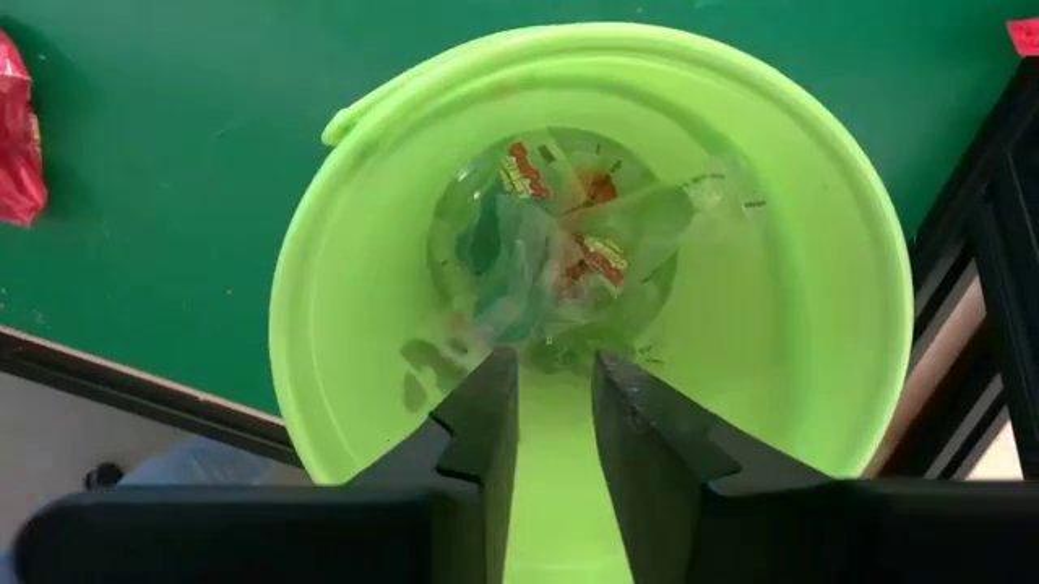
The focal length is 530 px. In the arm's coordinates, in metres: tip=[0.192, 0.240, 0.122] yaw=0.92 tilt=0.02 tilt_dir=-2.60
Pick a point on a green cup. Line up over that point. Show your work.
Green cup: pixel (776, 334)
Where the gripper would land: (550, 248)
Gap right in the picture ≈ 0.069 m
Gap up in the picture ≈ -0.015 m
Picture right, in the arm's axes = (cos(yaw), sin(yaw)) = (cos(0.92), sin(0.92)) = (0.606, 0.796)
Picture up, in the arm's axes = (-sin(yaw), cos(yaw)) = (-0.796, 0.606)
Move = gap right * picture right + gap up * picture up = 0.069 * (0.606, 0.796) + (-0.015) * (-0.796, 0.606) = (0.054, 0.046) m
New position = tip + move = (0.192, 0.240) + (0.054, 0.046) = (0.246, 0.286) m
Length of the move = sqrt(0.054^2 + 0.046^2) = 0.071 m
Already lined up (within 0.02 m)? 0.071 >= 0.02, so no
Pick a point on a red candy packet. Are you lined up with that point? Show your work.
Red candy packet: pixel (30, 197)
Where the gripper would land: (550, 248)
Gap right in the picture ≈ -0.208 m
Gap up in the picture ≈ 0.017 m
Picture right, in the arm's axes = (cos(yaw), sin(yaw)) = (cos(0.92), sin(0.92)) = (0.606, 0.796)
Picture up, in the arm's axes = (-sin(yaw), cos(yaw)) = (-0.796, 0.606)
Move = gap right * picture right + gap up * picture up = -0.208 * (0.606, 0.796) + 0.017 * (-0.796, 0.606) = (-0.140, -0.155) m
New position = tip + move = (0.192, 0.240) + (-0.140, -0.155) = (0.052, 0.085) m
Length of the move = sqrt((-0.140)^2 + (-0.155)^2) = 0.209 m
Lined up (within 0.02 m)? 0.209 >= 0.02, so no
